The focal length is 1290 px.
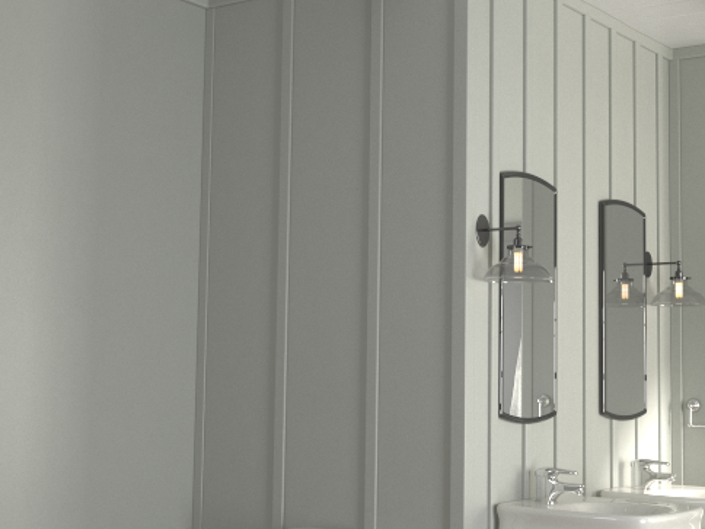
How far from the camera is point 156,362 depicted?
472 cm

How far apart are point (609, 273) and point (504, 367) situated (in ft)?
3.07

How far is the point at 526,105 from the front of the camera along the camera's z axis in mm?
4631

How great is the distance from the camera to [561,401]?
4.77m

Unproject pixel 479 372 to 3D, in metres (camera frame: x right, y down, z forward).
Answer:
(0.42, 0.36, 4.31)

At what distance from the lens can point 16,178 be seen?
421cm

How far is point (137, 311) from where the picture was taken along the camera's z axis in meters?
4.65

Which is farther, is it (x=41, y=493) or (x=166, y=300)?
(x=166, y=300)

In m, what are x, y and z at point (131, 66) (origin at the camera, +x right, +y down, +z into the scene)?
(-0.81, -0.73, 4.67)

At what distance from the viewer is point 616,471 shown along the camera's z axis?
5.13m

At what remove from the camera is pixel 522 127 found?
4.62 m

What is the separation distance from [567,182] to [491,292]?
2.45 feet

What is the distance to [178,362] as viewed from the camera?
15.8 feet

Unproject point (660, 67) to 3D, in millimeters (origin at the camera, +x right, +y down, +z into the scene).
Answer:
(1336, -855, 5669)

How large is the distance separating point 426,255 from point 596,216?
1.04 m

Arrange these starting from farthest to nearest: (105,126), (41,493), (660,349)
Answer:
(660,349) > (105,126) > (41,493)

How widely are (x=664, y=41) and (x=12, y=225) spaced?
2.98 m

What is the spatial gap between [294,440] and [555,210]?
1.27 meters

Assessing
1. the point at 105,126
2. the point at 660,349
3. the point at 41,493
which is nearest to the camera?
the point at 41,493

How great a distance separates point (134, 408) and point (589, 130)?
2.04m

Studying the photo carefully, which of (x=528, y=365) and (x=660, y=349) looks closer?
(x=528, y=365)

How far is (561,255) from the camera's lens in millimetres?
4810

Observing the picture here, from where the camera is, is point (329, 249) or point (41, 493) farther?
point (329, 249)
